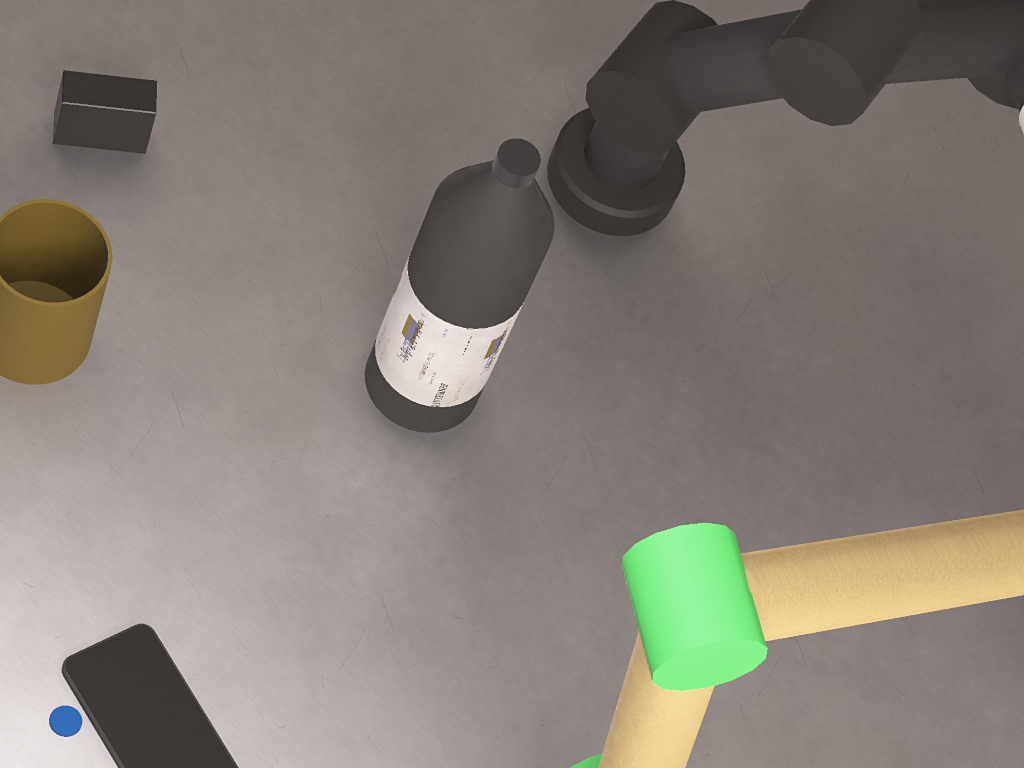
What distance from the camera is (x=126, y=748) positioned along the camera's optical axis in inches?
95.59

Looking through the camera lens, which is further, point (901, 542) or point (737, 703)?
point (737, 703)

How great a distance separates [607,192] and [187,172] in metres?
0.32

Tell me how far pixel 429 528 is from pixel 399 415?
89mm

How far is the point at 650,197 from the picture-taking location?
2724mm

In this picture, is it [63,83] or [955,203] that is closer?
[63,83]

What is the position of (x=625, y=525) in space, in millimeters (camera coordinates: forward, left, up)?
(2617, -84, -105)

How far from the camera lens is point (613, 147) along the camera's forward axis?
268.2 centimetres

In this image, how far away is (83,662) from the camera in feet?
8.04

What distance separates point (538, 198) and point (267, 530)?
332mm

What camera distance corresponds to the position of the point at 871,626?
2624 millimetres

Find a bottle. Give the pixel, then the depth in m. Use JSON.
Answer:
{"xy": [461, 291], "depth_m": 2.446}

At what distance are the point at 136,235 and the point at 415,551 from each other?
323 mm

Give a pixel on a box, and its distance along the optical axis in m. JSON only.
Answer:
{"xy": [104, 112], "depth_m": 2.627}

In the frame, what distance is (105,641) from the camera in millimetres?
2464

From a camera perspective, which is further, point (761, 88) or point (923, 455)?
point (923, 455)

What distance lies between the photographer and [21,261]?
8.426ft

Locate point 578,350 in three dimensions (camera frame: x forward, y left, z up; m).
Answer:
(2.683, -0.051, 0.025)

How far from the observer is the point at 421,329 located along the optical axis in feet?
8.22
